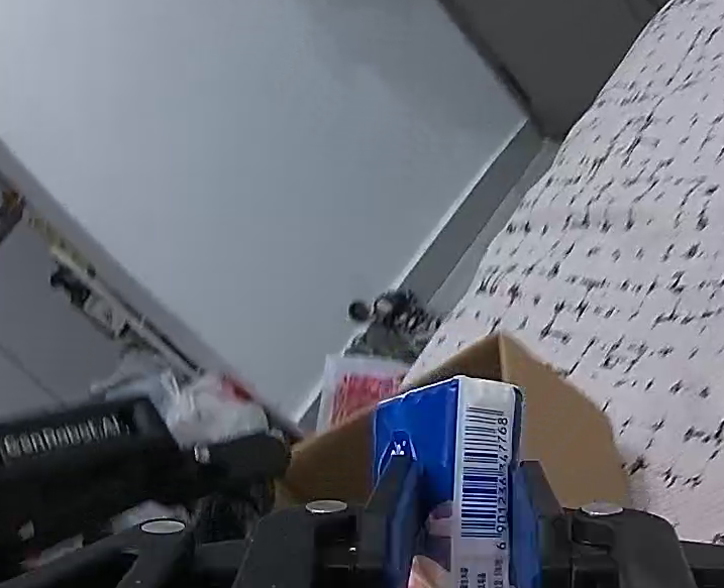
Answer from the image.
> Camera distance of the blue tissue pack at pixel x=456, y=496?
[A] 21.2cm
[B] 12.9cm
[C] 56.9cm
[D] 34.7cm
[B]
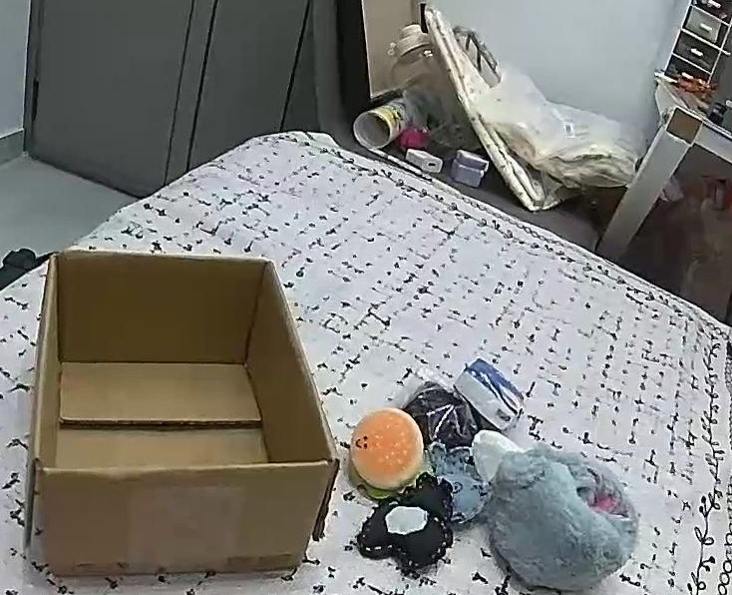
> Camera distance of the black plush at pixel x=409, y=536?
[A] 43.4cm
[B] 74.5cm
[A]
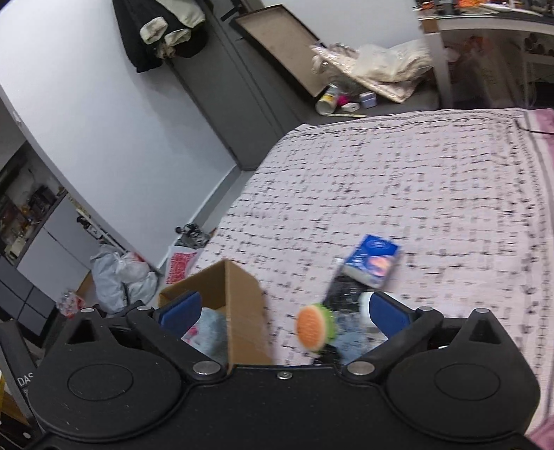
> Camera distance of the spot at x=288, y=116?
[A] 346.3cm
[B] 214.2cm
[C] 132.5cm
[C]
